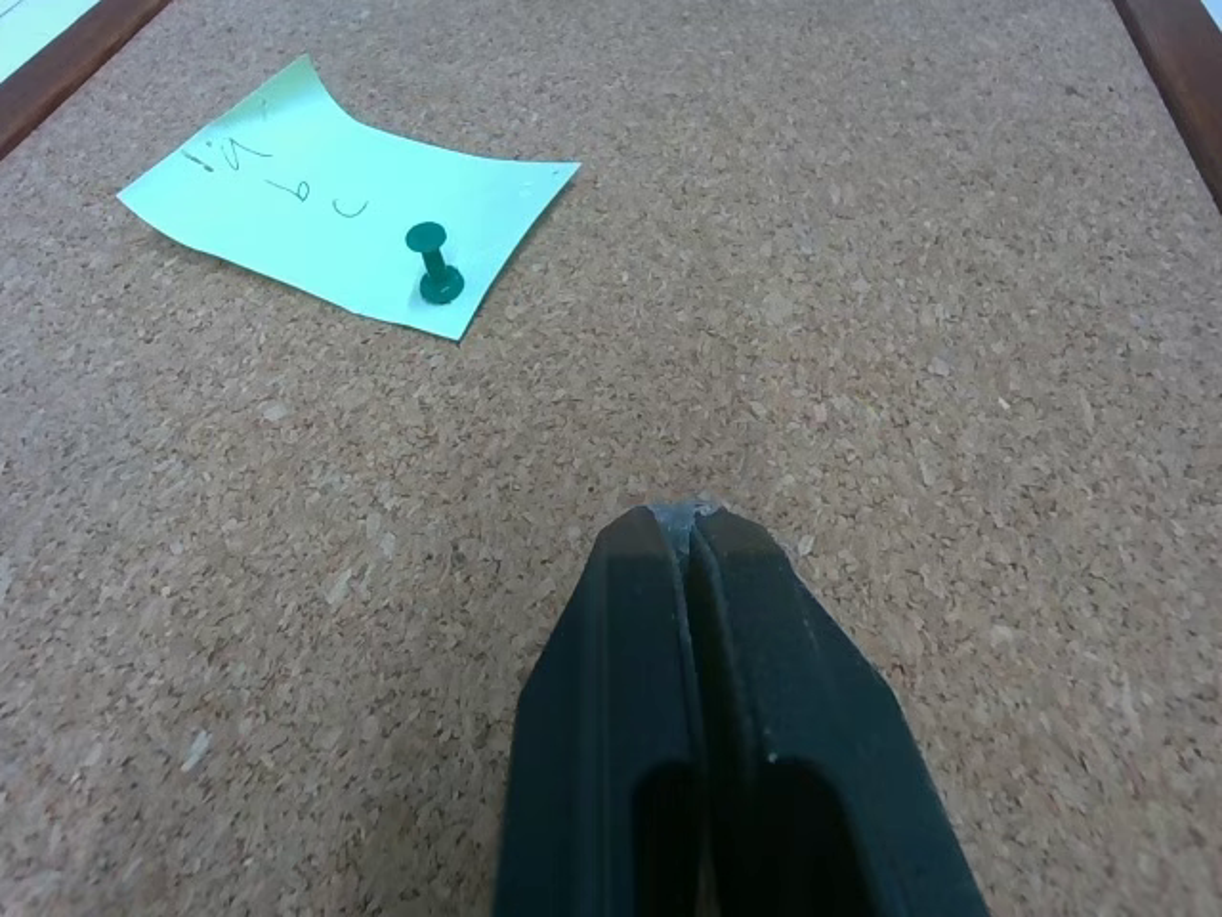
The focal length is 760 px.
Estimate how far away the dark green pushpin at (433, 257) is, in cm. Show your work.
Real size ≈ 1.4 cm
Edge pixels: (424, 224), (446, 303)
Size in the image = √((446 − 424)² + (303 − 224)²) = 82 px
Distance = focal length × real size ÷ size in the image = 760 × 1.4 ÷ 82 = 13.0 cm
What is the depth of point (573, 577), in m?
0.103
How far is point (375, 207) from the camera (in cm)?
15.2
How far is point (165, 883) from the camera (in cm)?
8.3
